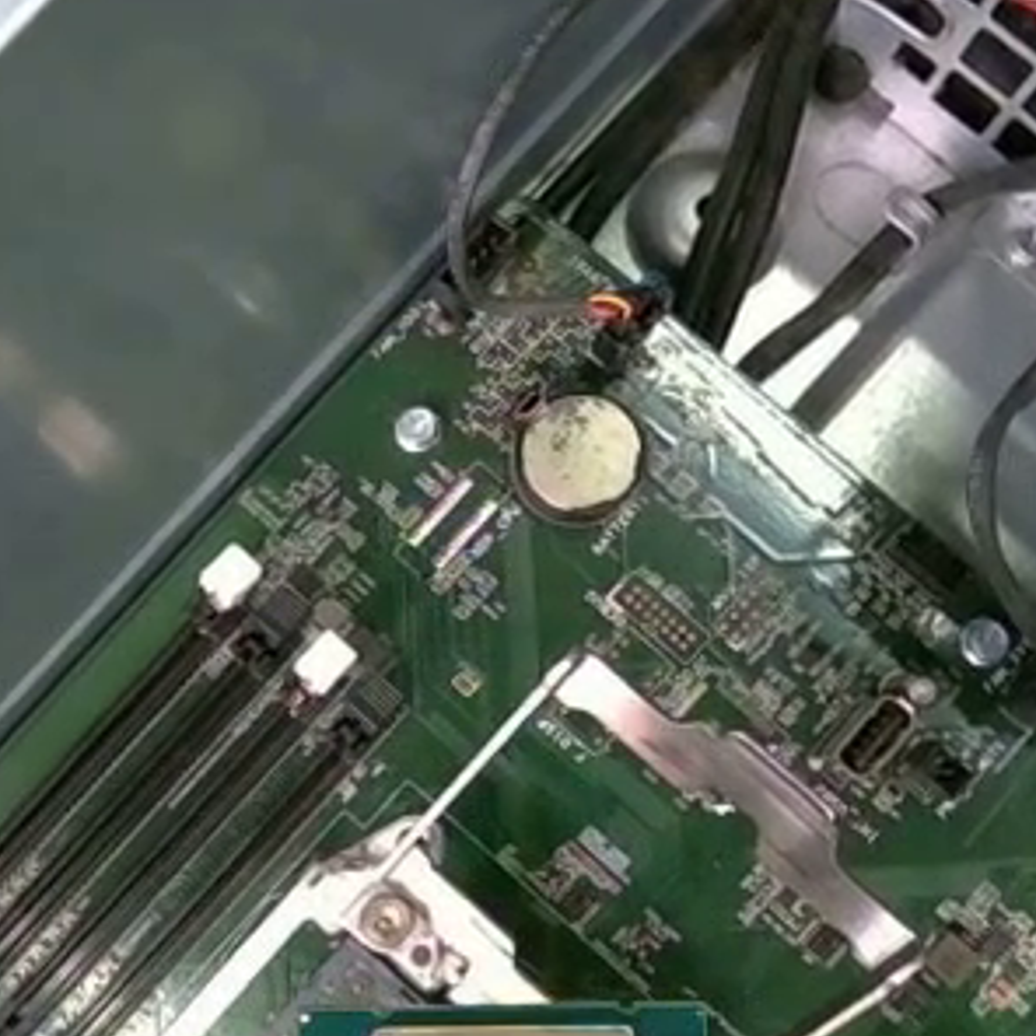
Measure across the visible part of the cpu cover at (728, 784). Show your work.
True size ~ 6.8 cm
Endpoints: (586, 662), (910, 940)
Size in the image = sqrt((910 - 586)**2 + (940 - 662)**2) = 427 px
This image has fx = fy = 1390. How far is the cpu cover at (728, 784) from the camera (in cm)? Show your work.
Distance from the camera = focal length * true size / size in the image = 1390 * 6.8 / 427 = 22.1 cm
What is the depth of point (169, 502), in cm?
22.6
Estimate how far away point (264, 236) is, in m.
0.176
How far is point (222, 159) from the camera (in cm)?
15.1
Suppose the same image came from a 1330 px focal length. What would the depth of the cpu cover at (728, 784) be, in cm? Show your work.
Distance from the camera = focal length * true size / size in the image = 1330 * 6.8 / 427 = 21.2 cm
